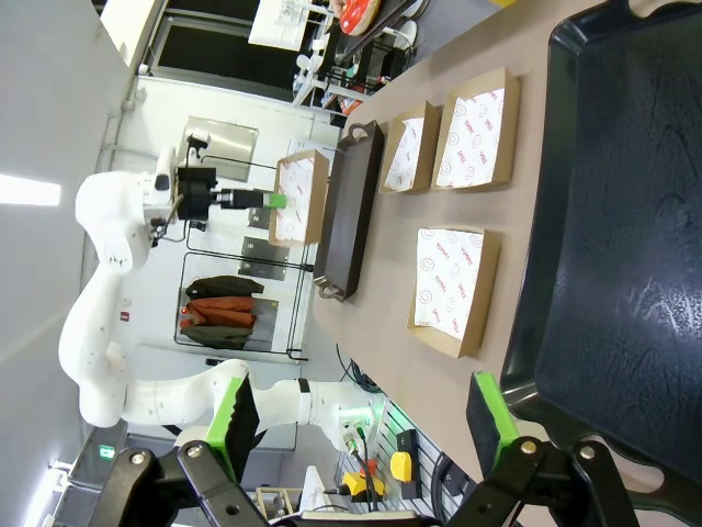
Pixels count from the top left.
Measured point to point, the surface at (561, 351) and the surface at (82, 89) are 3.55 meters apart.
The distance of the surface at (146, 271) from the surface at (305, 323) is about 1.86 meters.
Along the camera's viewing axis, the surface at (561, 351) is 0.31 meters out.
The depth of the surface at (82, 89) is 2.45 meters.
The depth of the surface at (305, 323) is 4.44 meters.
